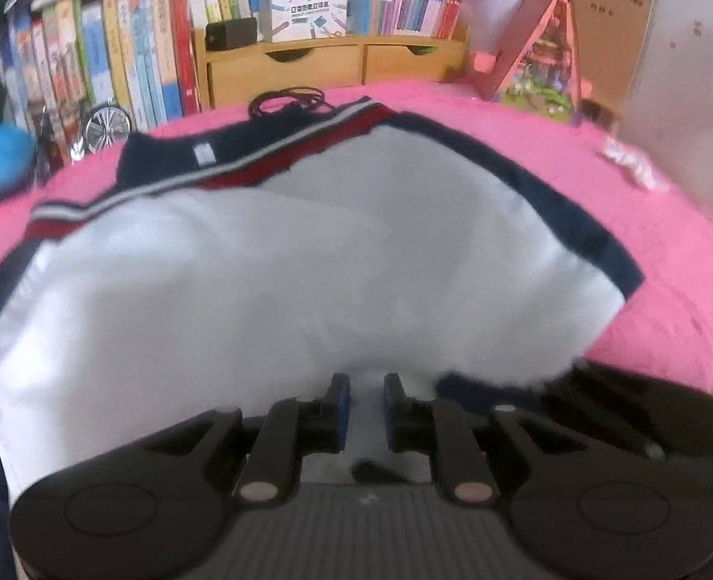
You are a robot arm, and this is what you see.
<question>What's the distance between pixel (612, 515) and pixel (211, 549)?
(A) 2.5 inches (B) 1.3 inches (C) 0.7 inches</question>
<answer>(A)</answer>
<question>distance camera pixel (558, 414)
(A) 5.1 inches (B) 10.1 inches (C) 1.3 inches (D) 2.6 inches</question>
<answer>(A)</answer>
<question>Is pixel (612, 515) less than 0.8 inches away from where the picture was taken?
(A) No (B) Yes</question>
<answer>(A)</answer>
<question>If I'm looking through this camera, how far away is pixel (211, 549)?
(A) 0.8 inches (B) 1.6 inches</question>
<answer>(B)</answer>
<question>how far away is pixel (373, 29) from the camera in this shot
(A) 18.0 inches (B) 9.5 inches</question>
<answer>(A)</answer>
